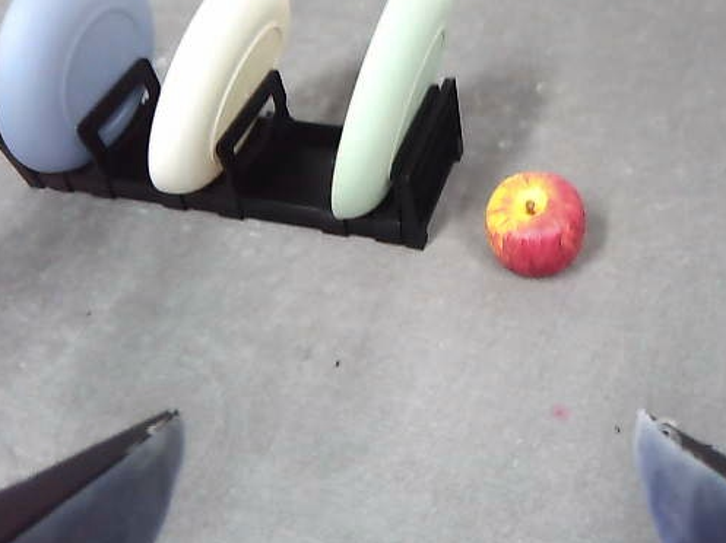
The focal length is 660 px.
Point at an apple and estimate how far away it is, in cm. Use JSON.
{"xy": [535, 215], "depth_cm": 44.8}
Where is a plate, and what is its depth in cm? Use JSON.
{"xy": [78, 27], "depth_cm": 49.2}
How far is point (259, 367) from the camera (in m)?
0.475
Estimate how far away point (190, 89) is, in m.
0.448
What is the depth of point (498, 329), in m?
0.469
